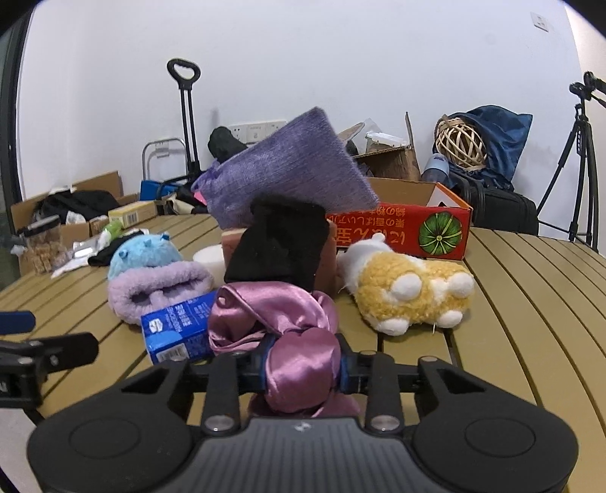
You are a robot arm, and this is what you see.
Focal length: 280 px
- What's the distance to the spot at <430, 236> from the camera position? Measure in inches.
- I'd say 13.1 inches.
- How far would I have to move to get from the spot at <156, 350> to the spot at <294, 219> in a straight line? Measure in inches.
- Best guess: 5.4 inches.
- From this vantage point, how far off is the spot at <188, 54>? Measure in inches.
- About 37.1 inches.
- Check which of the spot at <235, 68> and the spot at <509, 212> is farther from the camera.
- The spot at <235, 68> is farther.
